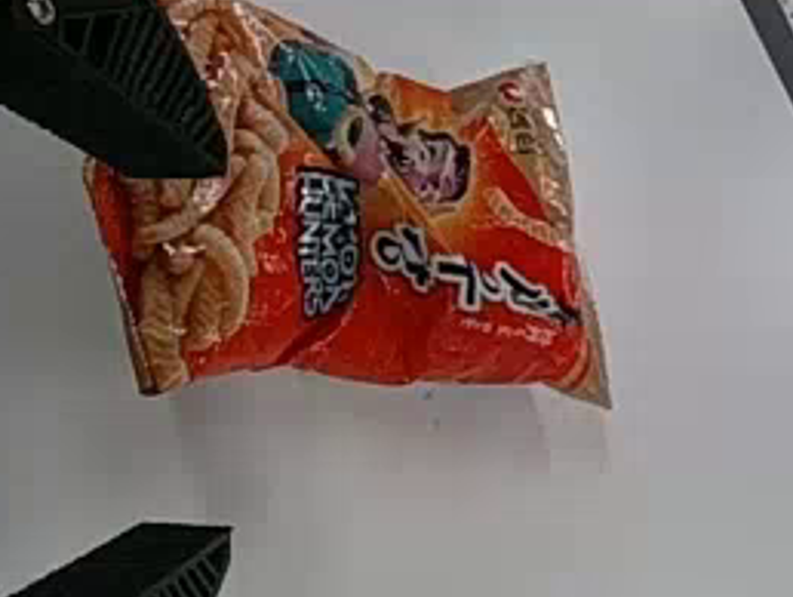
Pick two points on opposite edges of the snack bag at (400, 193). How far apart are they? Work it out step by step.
True size ≈ 18.0 cm
Edges: (87, 185), (569, 198)
Size in the image = √((569 - 87)² + (198 - 185)²) = 482 px
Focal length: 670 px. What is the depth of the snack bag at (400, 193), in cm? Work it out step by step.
Distance from the camera = focal length × true size / size in the image = 670 × 18.0 / 482 = 25.0 cm
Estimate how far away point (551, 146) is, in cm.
29.7
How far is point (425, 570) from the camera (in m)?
0.253
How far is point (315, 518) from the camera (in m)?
0.242
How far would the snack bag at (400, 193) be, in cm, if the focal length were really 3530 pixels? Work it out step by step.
Distance from the camera = focal length × true size / size in the image = 3530 × 18.0 / 482 = 131.8 cm
